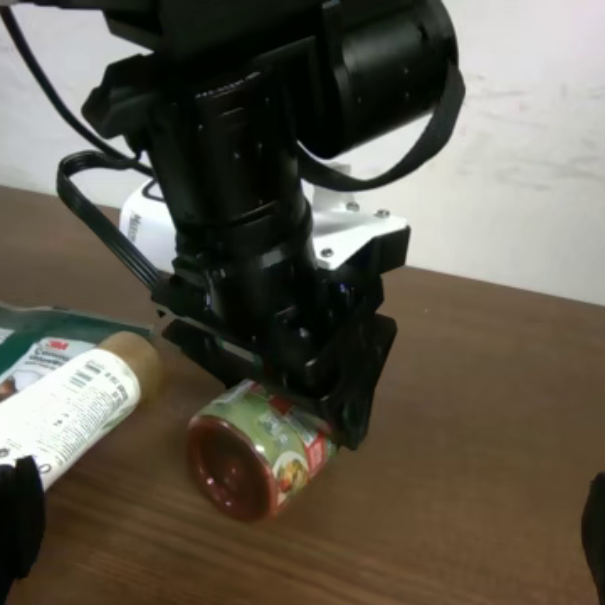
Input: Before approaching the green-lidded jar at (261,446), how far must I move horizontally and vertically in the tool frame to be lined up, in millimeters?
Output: In the end effector's frame, pointing the fingers straight at the green-lidded jar at (261,446) calls for a shift of 19 millimeters left and 100 millimeters down.
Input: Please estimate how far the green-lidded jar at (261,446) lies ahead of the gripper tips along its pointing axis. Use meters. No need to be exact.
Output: 0.14 meters forward.
